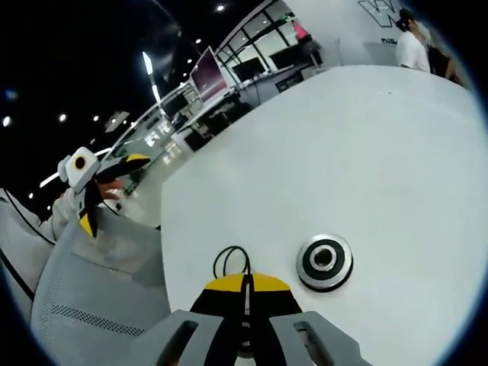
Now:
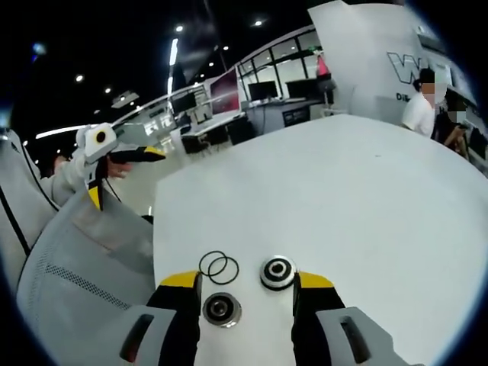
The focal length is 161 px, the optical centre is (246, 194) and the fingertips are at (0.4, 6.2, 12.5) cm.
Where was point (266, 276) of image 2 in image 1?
[307, 273]
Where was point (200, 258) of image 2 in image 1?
[215, 260]
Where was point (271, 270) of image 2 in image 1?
[313, 262]
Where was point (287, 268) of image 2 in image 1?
[338, 252]
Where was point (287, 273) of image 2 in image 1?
[339, 261]
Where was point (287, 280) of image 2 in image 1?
[342, 273]
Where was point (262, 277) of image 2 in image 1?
[302, 276]
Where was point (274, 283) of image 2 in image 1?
[322, 282]
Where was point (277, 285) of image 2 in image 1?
[328, 284]
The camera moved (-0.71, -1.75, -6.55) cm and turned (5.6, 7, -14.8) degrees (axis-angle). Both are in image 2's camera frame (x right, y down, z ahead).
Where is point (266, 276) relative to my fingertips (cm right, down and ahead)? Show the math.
In image 1: (307, 273)
Lens distortion: large, but it has little effect on this depth
With the camera's turn undone = (307, 273) rotated by (-5.6, -7, 14.8) degrees = (264, 302)
Parallax in y = 302 - 276 = 26 px
Pixels from centre = 302 - 194 = 108 px
Depth = (focal length * move down - pixels from centre * move ahead) / parallax = (161 * (-1.75) - 108 * (-6.55)) / 26 = (-281.75 - (-707.4)) / 26 = 425.65 / 26 = 16.4 cm
Right of the camera ~ 2.3 cm
Down from the camera ~ 9.3 cm
From the fingertips = (right, down, depth) - fingertips = (2.3, 9.3, 16.4) - (0.4, 6.2, 12.5) = (1.9, 3.1, 3.9) cm
Between the fingers? no
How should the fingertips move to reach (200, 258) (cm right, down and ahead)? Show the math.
In image 1: (215, 260)
Lens distortion: small
With the camera's turn undone = (215, 260) rotated by (-5.6, -7, 14.8) degrees = (173, 268)
Parallax in x = 173 - 200 = -27 px
Pixels from centre = 173 - 246 = -73 px
Depth = (focal length * move right - pixels from centre * move ahead) / parallax = (161 * (-0.71) - (-73) * (-6.55)) / (-27) = (-114.31 - 478.15) / (-27) = -592.46 / (-27) = 21.9 cm
Right of the camera ~ -6.7 cm
Down from the camera ~ 9.6 cm
From the fingertips = (right, down, depth) - fingertips = (-6.7, 9.6, 21.9) - (0.4, 6.2, 12.5) = (-7.1, 3.4, 9.4) cm
Between the fingers? no
